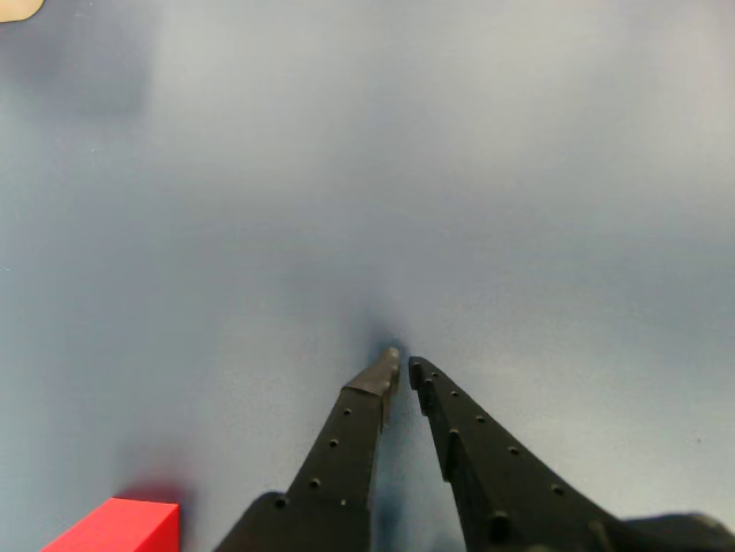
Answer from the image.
Does the gap between the lens and the spot at pixel column 387, row 329 exceed 200 millimetres?
nope
Range to the spot at pixel column 52, row 32 in millimeters? Roughly is fine.
152 millimetres
What's the camera depth reading for the spot at pixel column 592, row 400 in millimeters? Roughly is fine.
143 millimetres
Tell me the distance from the viewpoint to the spot at pixel column 178, row 435. Report lengths in millimeters. Roughly is fine.
137 millimetres
Let me know the depth of the spot at pixel column 200, row 475. Report lengths in millimeters. Roughly is fine.
136 millimetres
